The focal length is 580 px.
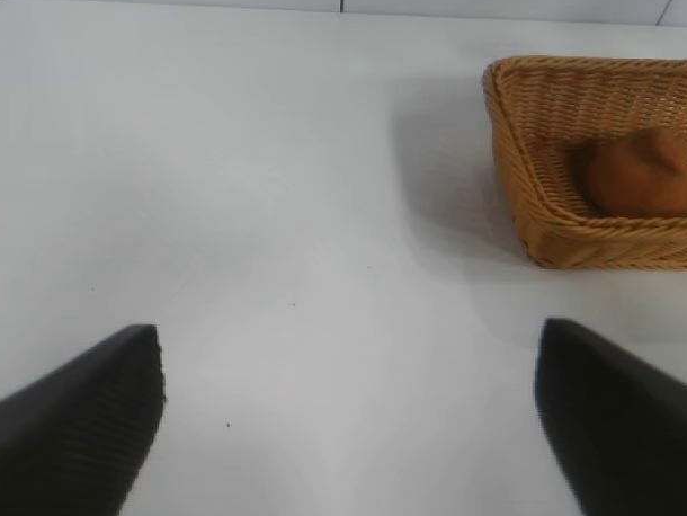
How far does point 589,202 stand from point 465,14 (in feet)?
1.047

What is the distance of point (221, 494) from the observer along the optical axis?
13.29 inches

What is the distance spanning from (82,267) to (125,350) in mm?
358

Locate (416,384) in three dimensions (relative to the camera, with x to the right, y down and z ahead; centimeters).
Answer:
(4.8, 8.4, 38.9)

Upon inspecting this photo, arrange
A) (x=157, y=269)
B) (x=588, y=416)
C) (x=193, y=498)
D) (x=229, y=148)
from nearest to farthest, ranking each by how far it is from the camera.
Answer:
(x=588, y=416) → (x=193, y=498) → (x=157, y=269) → (x=229, y=148)

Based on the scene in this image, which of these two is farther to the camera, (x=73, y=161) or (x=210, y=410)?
(x=73, y=161)

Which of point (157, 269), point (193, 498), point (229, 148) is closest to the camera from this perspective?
point (193, 498)

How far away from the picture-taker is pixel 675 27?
0.725 m

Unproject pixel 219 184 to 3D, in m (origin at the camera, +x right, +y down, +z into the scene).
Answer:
(-0.106, -0.063, 0.495)

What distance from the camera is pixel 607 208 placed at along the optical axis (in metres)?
0.494

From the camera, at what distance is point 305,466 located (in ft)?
1.150

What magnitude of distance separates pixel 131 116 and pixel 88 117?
0.037 metres

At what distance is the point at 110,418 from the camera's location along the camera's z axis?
0.335 feet

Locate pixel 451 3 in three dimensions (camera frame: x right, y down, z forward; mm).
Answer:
(128, -302, 684)

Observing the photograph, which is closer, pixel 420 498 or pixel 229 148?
pixel 420 498

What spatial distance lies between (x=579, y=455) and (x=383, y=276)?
341 mm

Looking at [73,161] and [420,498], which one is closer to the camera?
[420,498]

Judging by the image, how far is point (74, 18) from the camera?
62.4 centimetres

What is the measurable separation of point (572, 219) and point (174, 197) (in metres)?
0.308

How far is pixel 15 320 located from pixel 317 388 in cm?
20.8

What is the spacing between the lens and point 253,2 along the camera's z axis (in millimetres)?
666

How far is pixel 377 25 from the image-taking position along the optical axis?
2.195 feet

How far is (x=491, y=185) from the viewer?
1.711 ft
